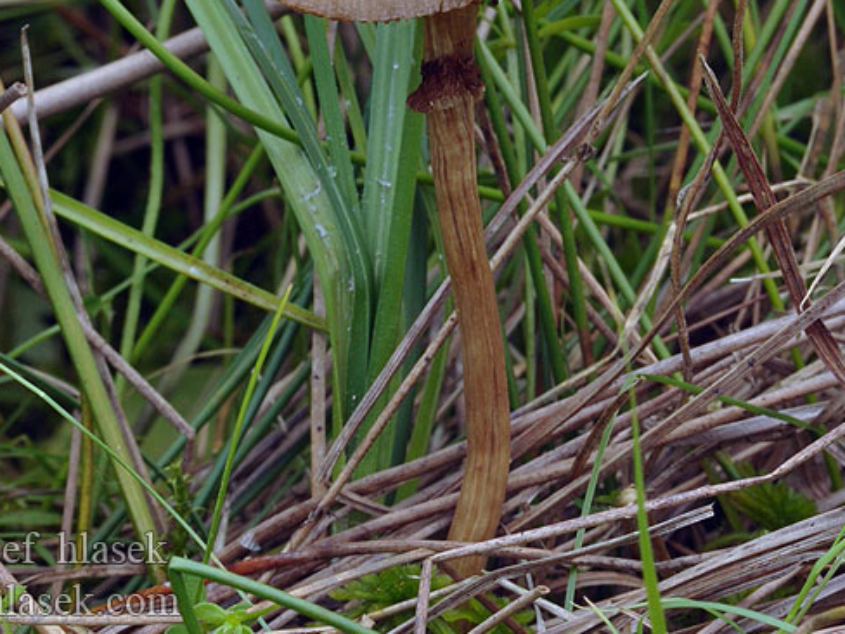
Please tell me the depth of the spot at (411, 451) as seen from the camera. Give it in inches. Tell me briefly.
Estimated at 5.2 inches.
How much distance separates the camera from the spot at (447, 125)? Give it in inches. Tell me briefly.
The camera is 4.6 inches from the spot at (447, 125).
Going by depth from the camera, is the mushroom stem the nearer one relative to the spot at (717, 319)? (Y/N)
Y
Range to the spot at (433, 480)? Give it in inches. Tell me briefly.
The depth is 5.3 inches.
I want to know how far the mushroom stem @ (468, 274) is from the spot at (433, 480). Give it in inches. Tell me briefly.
Straight line: 0.9 inches.
